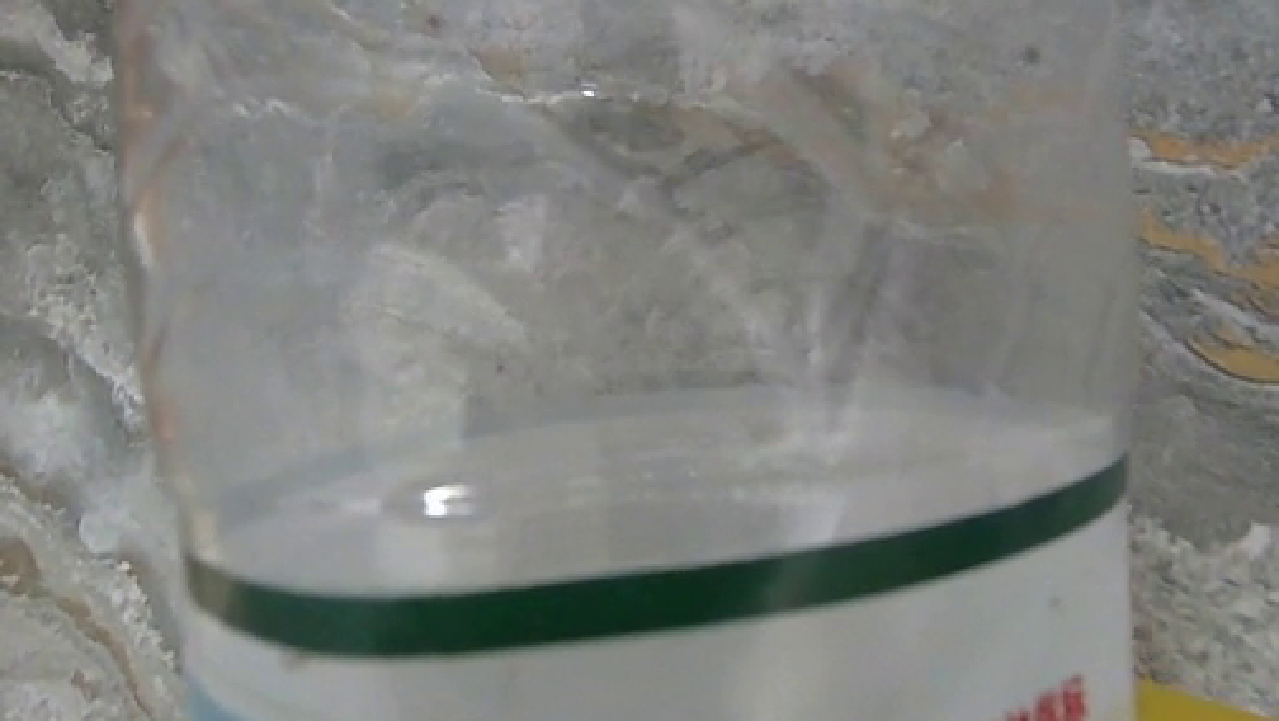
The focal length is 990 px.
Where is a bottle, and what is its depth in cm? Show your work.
Pixel: (623, 158)
Edges: (139, 327), (1134, 323)
Size in pixels = sqrt((1134 - 139)**2 + (327 - 323)**2) = 995 px
Physical size ~ 11.9 cm
Distance from the camera = focal length * physical size / size in pixels = 990 * 11.9 / 995 = 11.8 cm
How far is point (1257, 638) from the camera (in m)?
0.099
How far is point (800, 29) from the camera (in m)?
0.111
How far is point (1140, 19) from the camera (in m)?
0.104
